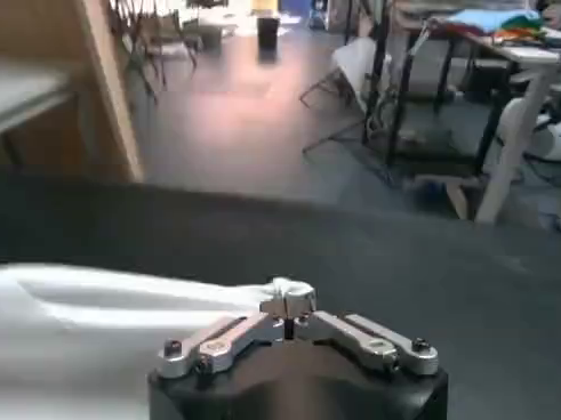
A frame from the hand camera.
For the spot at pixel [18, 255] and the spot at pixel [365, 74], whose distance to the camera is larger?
The spot at pixel [365, 74] is the more distant one.

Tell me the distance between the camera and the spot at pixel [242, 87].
3.59 meters.

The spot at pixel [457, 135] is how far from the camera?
Roughly 2.69 meters from the viewpoint.

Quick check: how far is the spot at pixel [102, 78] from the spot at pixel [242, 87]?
Approximately 2.83 meters.

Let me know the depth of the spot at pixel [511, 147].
It's 1.43 meters away.

